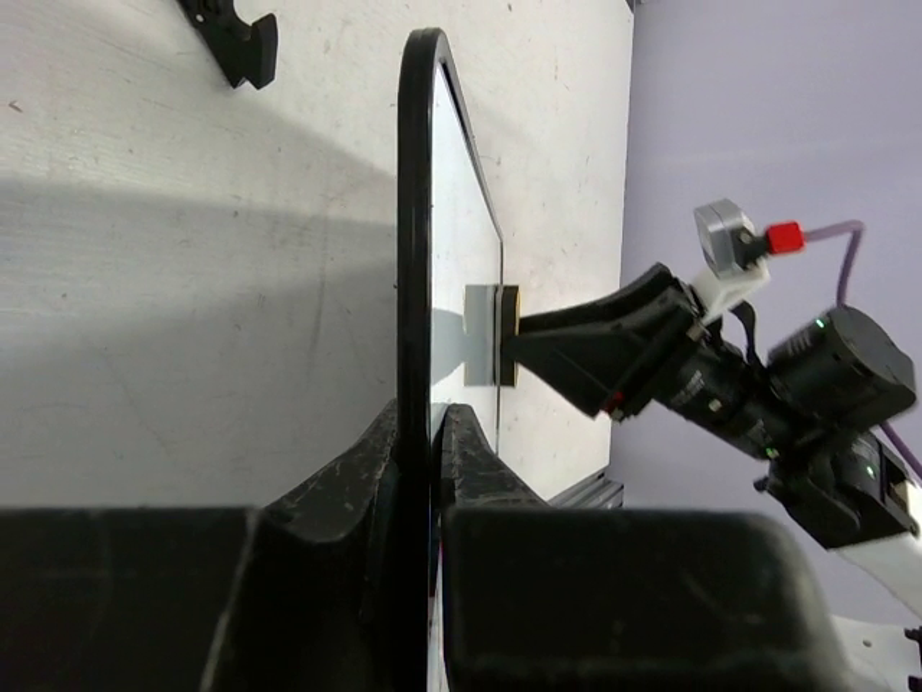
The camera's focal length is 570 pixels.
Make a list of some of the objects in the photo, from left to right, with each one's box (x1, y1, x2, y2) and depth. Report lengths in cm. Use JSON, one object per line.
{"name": "black plastic part", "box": [177, 0, 278, 89], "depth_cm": 25.6}
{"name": "black plastic part", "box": [392, 29, 501, 691], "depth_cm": 10.1}
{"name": "black plastic part", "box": [654, 337, 814, 458], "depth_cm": 38.5}
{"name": "black plastic part", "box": [730, 228, 769, 270], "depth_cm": 35.1}

